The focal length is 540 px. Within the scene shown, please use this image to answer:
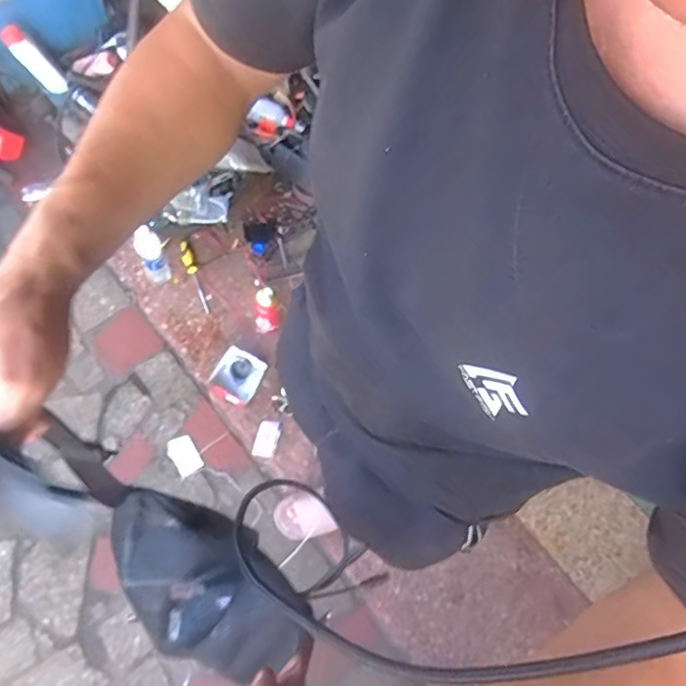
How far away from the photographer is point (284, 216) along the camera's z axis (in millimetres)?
1653

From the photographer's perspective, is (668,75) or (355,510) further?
(355,510)

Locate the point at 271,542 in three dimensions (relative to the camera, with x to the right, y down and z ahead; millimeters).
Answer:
(-168, 469, 1284)

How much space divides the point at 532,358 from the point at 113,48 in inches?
70.78

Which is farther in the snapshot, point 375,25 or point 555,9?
point 375,25

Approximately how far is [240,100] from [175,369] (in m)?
1.154

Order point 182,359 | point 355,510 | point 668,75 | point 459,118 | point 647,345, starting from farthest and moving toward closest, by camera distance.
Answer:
point 182,359 > point 355,510 > point 459,118 > point 647,345 > point 668,75

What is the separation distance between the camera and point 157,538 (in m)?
0.583

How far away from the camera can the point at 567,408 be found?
229 millimetres

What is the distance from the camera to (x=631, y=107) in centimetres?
17.5

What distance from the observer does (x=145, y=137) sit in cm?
33.6

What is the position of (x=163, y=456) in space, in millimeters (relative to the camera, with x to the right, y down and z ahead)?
(-454, 286, 1373)

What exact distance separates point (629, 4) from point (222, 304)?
1439 mm

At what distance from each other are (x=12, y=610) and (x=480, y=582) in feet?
3.555

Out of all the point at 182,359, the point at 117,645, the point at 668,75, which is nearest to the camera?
the point at 668,75

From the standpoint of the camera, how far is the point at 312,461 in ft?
4.576

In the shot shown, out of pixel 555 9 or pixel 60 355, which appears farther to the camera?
pixel 60 355

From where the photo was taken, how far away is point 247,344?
4.884ft

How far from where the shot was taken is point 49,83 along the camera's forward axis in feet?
5.201

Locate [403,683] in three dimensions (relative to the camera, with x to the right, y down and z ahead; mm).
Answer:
(131, 739, 1183)

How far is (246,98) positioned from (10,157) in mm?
1628

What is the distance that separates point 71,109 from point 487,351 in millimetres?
1828

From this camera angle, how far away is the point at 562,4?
179 millimetres
